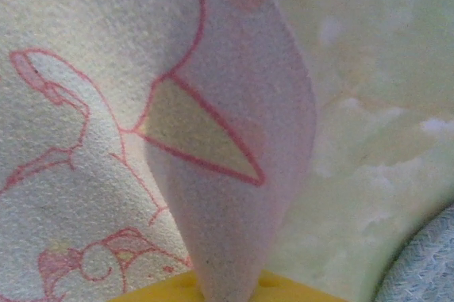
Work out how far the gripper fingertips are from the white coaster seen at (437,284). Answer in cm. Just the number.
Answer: 8.5
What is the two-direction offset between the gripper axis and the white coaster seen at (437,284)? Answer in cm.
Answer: right by 8.0, down by 2.5
